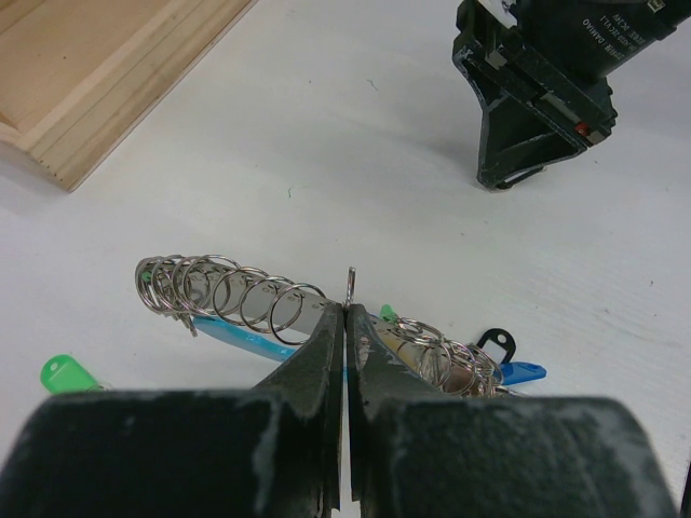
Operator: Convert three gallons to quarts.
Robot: 12 quarts
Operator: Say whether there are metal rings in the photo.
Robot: Yes, there are.
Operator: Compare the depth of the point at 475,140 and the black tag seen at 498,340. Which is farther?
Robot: the point at 475,140
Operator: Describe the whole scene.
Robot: A dark gripper reaches over a white surface toward a bar strung with many metal rings and colourful plastic tags. Part of a wooden box or tray shows at the top left, and a black mechanical device stands at the top right.
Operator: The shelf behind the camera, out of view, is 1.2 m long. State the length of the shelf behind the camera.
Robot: 1.2 m
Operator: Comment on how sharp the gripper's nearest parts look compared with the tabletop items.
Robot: The gripper's nearest parts look soft and blurry, while the items on the table are sharper.
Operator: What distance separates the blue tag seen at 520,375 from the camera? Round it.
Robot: 25 centimetres
